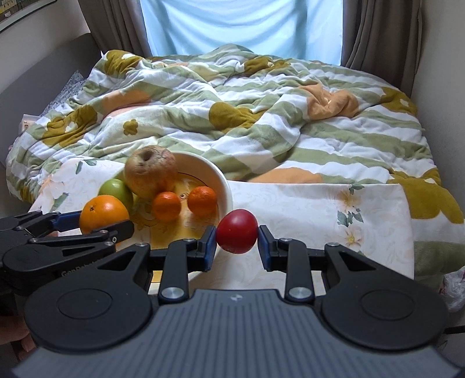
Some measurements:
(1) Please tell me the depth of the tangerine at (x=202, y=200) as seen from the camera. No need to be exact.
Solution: about 24cm
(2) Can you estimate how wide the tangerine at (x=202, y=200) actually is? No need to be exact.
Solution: about 3cm
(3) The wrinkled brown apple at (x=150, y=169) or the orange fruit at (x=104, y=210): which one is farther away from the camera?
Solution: the wrinkled brown apple
